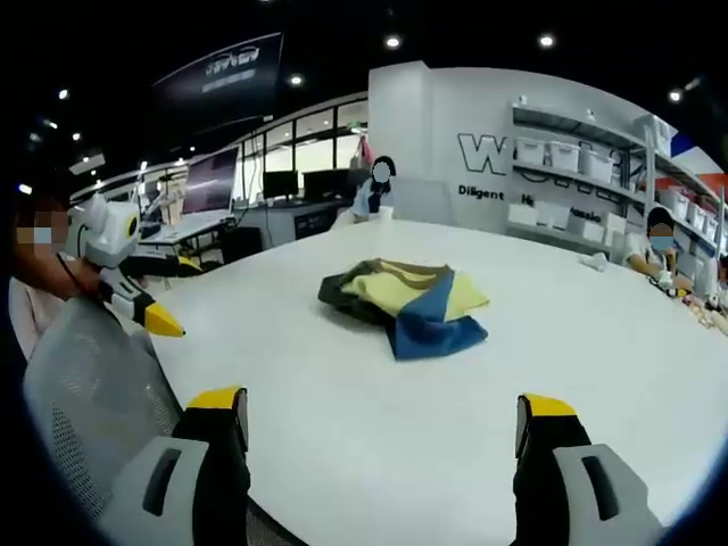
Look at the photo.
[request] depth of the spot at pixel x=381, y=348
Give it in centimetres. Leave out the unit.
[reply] 30.4
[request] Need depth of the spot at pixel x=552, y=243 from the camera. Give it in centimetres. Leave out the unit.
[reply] 206.3
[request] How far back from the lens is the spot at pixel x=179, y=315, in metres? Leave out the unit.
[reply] 0.347
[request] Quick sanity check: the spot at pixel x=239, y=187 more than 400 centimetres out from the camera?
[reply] yep
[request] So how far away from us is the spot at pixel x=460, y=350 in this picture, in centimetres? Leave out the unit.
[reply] 29.3
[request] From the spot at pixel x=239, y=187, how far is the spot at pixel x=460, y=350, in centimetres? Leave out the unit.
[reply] 636.4
